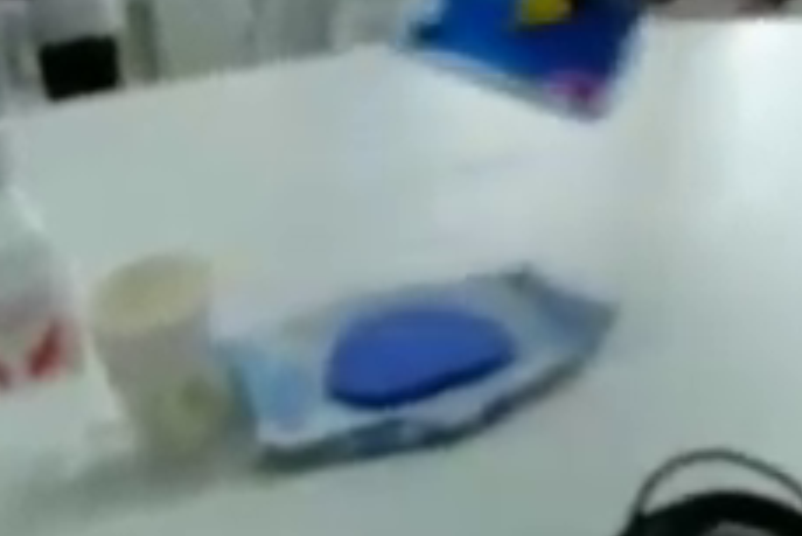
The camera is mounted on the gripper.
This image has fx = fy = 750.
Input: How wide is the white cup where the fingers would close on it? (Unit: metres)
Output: 0.050
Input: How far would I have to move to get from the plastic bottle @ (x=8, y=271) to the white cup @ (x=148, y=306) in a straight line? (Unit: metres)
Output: 0.071
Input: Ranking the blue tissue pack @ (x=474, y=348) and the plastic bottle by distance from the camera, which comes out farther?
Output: blue tissue pack
